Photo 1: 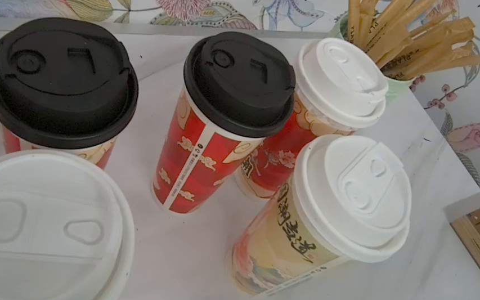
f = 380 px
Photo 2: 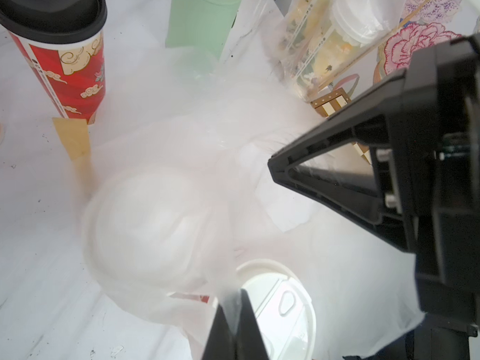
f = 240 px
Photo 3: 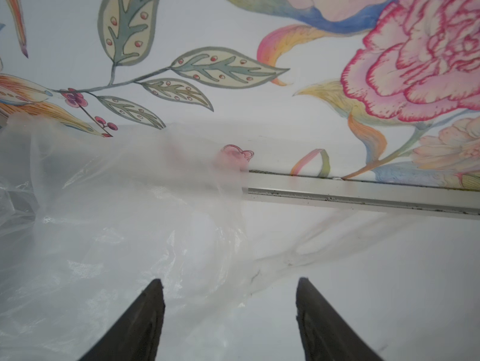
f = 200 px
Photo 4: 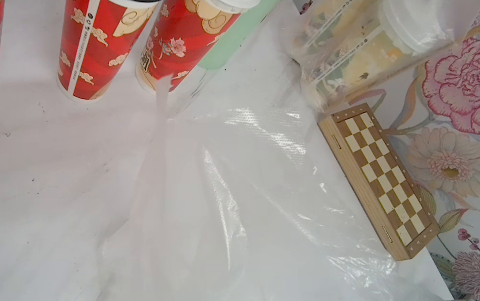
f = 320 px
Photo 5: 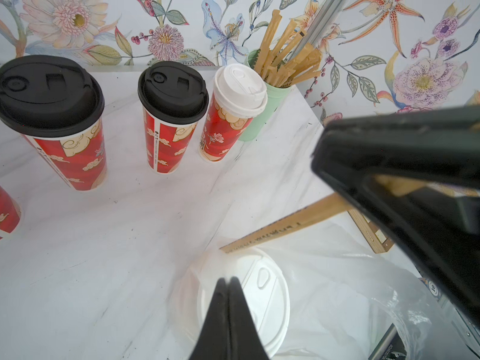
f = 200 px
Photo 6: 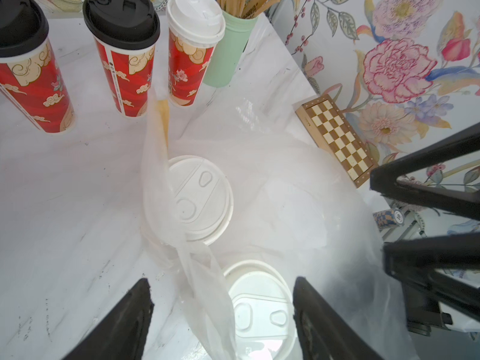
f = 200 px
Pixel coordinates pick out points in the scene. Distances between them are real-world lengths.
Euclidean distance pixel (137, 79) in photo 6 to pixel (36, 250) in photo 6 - 269 mm.
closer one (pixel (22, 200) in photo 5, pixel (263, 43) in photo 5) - Pixel (22, 200) in photo 5.
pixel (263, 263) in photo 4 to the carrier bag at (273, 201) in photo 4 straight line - 86 mm.
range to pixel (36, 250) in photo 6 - 259 mm.
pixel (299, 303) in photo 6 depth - 92 mm.
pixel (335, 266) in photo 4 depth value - 497 mm.
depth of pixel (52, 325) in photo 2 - 261 mm.
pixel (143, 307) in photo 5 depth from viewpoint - 285 mm.
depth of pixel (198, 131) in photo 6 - 422 mm.
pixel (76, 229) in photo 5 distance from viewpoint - 287 mm.
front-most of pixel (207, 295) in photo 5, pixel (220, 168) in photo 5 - Pixel (207, 295) in photo 5.
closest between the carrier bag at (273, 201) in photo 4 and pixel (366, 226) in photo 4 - The carrier bag at (273, 201) in photo 4.
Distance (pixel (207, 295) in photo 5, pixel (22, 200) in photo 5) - 308 mm.
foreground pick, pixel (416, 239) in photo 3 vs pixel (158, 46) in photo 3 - Pixel (158, 46) in photo 3.
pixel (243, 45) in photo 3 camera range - 139 mm.
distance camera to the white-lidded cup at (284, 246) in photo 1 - 289 mm.
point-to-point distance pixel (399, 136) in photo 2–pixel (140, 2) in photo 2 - 527 mm.
